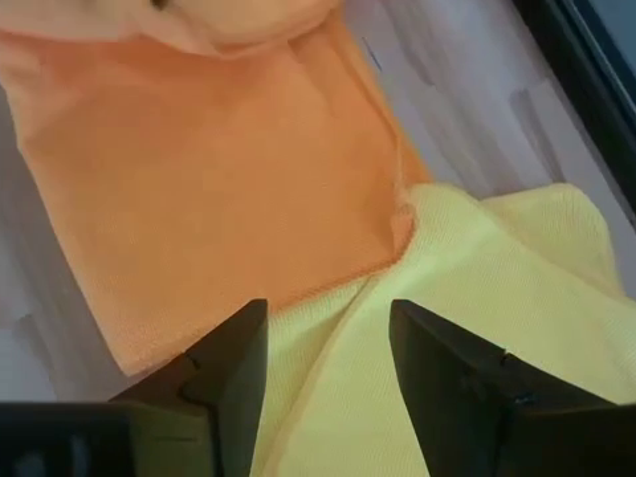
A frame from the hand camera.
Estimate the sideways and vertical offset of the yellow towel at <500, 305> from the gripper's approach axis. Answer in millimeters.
Right by 108 millimetres, then down by 63 millimetres.
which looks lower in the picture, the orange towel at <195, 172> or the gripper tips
The gripper tips.
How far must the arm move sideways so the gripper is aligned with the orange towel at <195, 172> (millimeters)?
Left by 62 millimetres.
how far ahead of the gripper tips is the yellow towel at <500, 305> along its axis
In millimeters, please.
~119 millimetres.
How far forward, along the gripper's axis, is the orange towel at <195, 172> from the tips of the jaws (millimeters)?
~131 millimetres.
